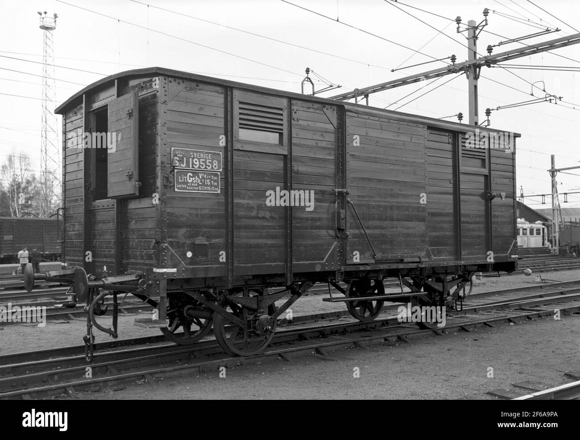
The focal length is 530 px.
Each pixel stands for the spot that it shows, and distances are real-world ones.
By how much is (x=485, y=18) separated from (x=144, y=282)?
15.0 meters

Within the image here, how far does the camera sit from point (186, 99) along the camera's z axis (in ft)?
22.9

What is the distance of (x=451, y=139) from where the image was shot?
10.5 m

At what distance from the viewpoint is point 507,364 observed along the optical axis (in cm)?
764

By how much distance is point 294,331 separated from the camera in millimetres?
10102

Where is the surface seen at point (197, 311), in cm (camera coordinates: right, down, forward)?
(-135, 134, 778)

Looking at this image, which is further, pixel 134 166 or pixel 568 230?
pixel 568 230

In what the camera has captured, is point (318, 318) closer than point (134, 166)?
No

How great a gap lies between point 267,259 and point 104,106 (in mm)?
3279

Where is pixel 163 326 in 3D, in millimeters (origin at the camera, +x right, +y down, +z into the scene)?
(-1966, 1664, 8312)

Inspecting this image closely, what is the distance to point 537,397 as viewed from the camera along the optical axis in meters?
5.30

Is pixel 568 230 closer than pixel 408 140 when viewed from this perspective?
No

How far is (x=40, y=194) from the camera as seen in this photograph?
5194 centimetres

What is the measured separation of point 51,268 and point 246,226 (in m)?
20.5

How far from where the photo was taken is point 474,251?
35.3 feet

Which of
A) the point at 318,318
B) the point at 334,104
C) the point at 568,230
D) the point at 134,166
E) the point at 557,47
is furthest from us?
the point at 568,230

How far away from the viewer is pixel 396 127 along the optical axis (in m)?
9.41

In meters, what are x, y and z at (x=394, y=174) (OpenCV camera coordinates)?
(1.81, -0.79, 9.30)

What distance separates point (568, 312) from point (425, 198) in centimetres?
544

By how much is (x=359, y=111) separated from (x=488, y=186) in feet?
13.0

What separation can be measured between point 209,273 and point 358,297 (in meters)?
2.84

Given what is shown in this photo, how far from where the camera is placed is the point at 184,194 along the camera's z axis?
6883 mm

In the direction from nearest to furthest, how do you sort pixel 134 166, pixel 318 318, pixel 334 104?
pixel 134 166
pixel 334 104
pixel 318 318
